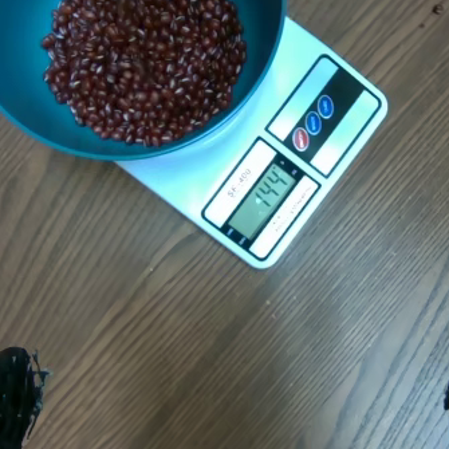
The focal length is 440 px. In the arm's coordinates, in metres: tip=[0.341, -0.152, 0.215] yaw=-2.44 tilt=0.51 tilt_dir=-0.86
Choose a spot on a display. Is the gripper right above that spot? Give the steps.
Display: pixel (256, 209)
Going straight down, the gripper lands at: (248, 282)
Error right in the image ≈ 0.005 m
Error up in the image ≈ 0.051 m
Image right, in the arm's axes = (cos(yaw), sin(yaw)) = (cos(-2.44), sin(-2.44)) = (-0.764, -0.645)
Image up, in the arm's axes = (-sin(yaw), cos(yaw)) = (0.645, -0.764)
Move = error right × image right + error up × image up = 0.005 × (-0.764, -0.645) + 0.051 × (0.645, -0.764) = (0.029, -0.042) m
Goal = tip + move = (0.341, -0.152) + (0.029, -0.042) = (0.370, -0.194) m
Length of the move = √(0.029² + (-0.042)²) = 0.051 m
Lined up (within 0.02 m)? 0.051 ≥ 0.02, so no
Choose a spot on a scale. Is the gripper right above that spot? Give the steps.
Scale: pixel (248, 182)
Going straight down, the gripper lands at: (248, 282)
Error right in the image ≈ -0.001 m
Error up in the image ≈ 0.069 m
Image right, in the arm's axes = (cos(yaw), sin(yaw)) = (cos(-2.44), sin(-2.44)) = (-0.764, -0.645)
Image up, in the arm's axes = (-sin(yaw), cos(yaw)) = (0.645, -0.764)
Move = error right × image right + error up × image up = -0.001 × (-0.764, -0.645) + 0.069 × (0.645, -0.764) = (0.045, -0.052) m
Goal = tip + move = (0.341, -0.152) + (0.045, -0.052) = (0.386, -0.204) m
Length of the move = √(0.045² + (-0.052)²) = 0.069 m
Lined up (within 0.02 m)? 0.069 ≥ 0.02, so no
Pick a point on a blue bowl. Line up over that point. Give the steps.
Blue bowl: pixel (3, 4)
Going straight down, the gripper lands at: (248, 282)
Error right in the image ≈ -0.141 m
Error up in the image ≈ 0.162 m
Image right, in the arm's axes = (cos(yaw), sin(yaw)) = (cos(-2.44), sin(-2.44)) = (-0.764, -0.645)
Image up, in the arm's axes = (-sin(yaw), cos(yaw)) = (0.645, -0.764)
Move = error right × image right + error up × image up = -0.141 × (-0.764, -0.645) + 0.162 × (0.645, -0.764) = (0.212, -0.033) m
Goal = tip + move = (0.341, -0.152) + (0.212, -0.033) = (0.553, -0.185) m
Length of the move = √(0.212² + (-0.033)²) = 0.215 m
Lined up already (within 0.02 m)? 0.215 ≥ 0.02, so no
